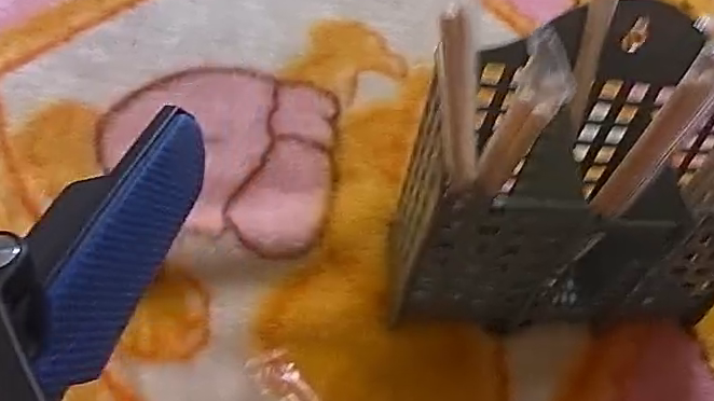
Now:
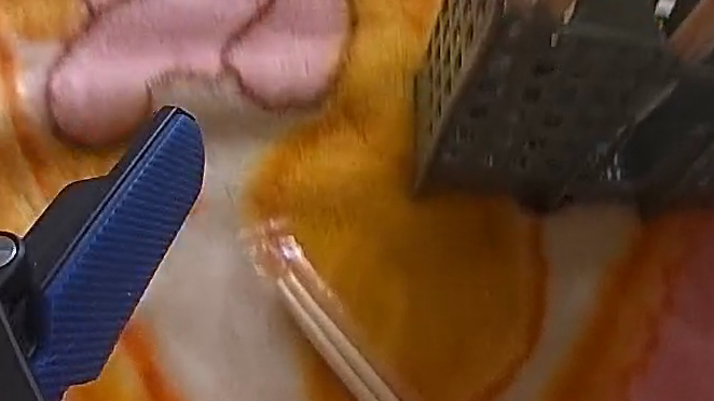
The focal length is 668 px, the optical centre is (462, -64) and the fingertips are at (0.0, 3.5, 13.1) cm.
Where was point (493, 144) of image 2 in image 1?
[455, 283]
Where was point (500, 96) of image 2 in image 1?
[456, 248]
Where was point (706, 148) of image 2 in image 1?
[643, 276]
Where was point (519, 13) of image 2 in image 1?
[459, 193]
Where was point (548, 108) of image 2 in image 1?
[496, 256]
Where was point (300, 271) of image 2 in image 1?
[298, 391]
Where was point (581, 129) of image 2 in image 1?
[527, 272]
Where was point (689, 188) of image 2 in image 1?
[635, 306]
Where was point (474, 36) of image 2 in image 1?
[427, 204]
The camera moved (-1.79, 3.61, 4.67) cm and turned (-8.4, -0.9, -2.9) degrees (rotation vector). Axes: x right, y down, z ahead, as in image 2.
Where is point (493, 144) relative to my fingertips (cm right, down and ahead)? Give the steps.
Same point in image 1: (455, 283)
Lens distortion: too large to triangulate
Depth by eye ≈ 24.1 cm
Right of the camera ≈ 1.2 cm
Down from the camera ≈ 7.8 cm
From the fingertips = (right, down, depth) - fingertips = (1.2, 7.8, 24.1) - (0.0, 3.5, 13.1) = (1.2, 4.3, 11.0) cm
Would closing now pinch that exact spot? no
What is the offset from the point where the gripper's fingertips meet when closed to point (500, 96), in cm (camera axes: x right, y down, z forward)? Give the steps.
Same point in image 1: (456, 248)
Lens distortion: too large to triangulate
Depth by eye ≈ 22.1 cm
Right of the camera = (x - centre x) * depth / focal length = (500 - 462) * 22.1 / 668 = 1.3 cm
Down from the camera = (y - centre y) * depth / focal length = (96 - (-64)) * 22.1 / 668 = 5.3 cm
From the fingertips = (right, down, depth) - fingertips = (1.3, 5.3, 22.1) - (0.0, 3.5, 13.1) = (1.3, 1.8, 9.0) cm
Would closing now pinch that exact spot? no
